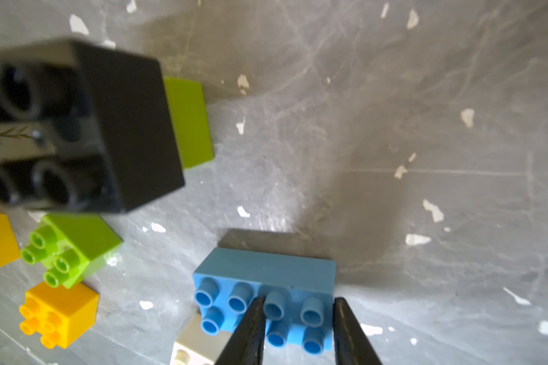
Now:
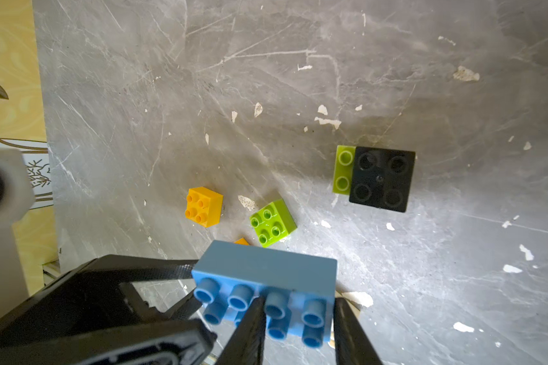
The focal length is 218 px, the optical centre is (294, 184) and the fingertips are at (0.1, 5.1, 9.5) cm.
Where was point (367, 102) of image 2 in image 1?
out of view
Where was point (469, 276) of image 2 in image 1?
[363, 261]
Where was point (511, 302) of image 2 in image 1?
[422, 285]
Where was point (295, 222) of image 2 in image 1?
[118, 234]
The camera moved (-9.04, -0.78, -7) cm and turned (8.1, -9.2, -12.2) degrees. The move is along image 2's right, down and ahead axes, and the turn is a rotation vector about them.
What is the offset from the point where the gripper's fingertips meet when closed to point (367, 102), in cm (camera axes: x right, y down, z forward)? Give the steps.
Match in image 1: out of view, so can't triangulate
Depth ≈ 17.7 cm
Right of the camera ≈ 5.8 cm
Down from the camera ≈ -6.2 cm
From the fingertips = (right, down, depth) − fingertips = (5.8, -6.2, 17.7) − (0.1, 5.1, 9.5) = (5.7, -11.3, 8.2) cm
Would the fingertips close on that exact spot? no
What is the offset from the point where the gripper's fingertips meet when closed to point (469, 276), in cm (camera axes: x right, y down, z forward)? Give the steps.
Match in image 1: (363, 261)
Lens distortion: small
With the camera's turn undone = (363, 261) rotated by (-8.1, 9.2, 12.2) degrees = (386, 323)
Shift in x = 386 − 469 = -83 px
Pixels from centre = 386 − 294 = 92 px
Depth = (focal length × move right − pixels from centre × move ahead) ÷ shift = (218 × (-9.04) − 92 × (-7)) ÷ (-83) = (-1970.72 − (-644)) ÷ (-83) = -1326.72 ÷ (-83) = 16.0 cm
Right of the camera ≈ 12.8 cm
Down from the camera ≈ 6.3 cm
From the fingertips = (right, down, depth) − fingertips = (12.8, 6.3, 16.0) − (0.1, 5.1, 9.5) = (12.7, 1.2, 6.5) cm
Would the fingertips close on that exact spot? no
